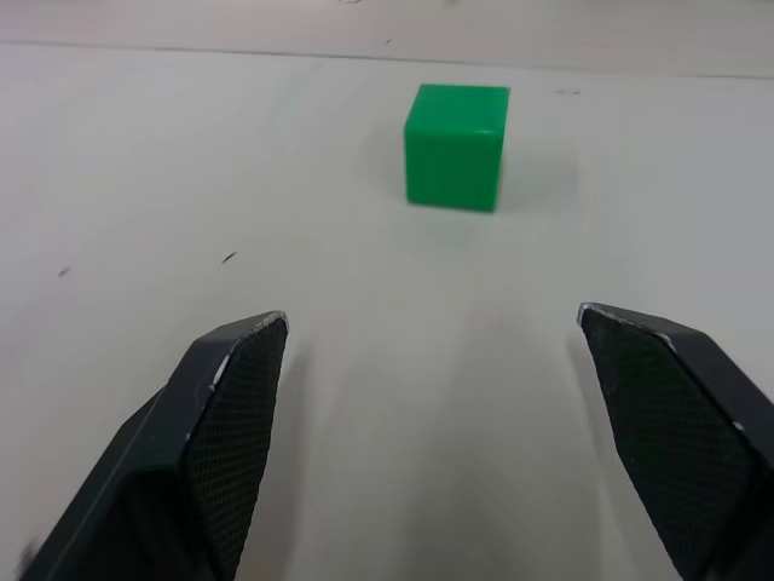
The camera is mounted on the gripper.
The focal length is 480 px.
(1) For a 7.1 cm opening, is the green block narrow enough? Yes or no?
Solution: yes
